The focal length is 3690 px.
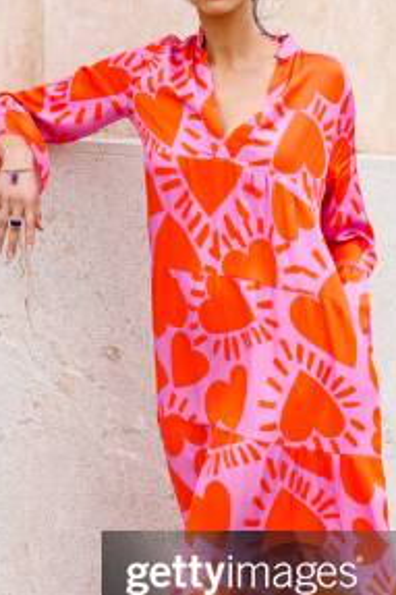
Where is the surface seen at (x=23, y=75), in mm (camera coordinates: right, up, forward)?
(-450, 574, 9563)

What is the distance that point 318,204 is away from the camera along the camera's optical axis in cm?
908

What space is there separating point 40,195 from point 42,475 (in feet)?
2.37

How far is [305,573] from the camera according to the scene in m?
8.97

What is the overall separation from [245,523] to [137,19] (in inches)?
63.7

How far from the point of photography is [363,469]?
8963mm

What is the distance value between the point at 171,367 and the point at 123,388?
1.82ft

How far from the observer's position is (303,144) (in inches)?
356

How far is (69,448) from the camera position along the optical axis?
945 centimetres

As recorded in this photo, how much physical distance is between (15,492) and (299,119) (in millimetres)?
1197

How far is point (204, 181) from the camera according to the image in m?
8.94

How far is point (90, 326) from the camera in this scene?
9525 millimetres

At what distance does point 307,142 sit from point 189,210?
347 mm

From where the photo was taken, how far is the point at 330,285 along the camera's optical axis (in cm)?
903

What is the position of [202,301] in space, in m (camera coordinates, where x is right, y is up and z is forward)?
(0.01, -0.01, 8.93)

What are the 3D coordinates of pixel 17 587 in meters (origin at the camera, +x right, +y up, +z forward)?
(-0.45, -0.73, 9.29)

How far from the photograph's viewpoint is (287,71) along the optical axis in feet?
29.9

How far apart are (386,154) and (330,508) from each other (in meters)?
1.77
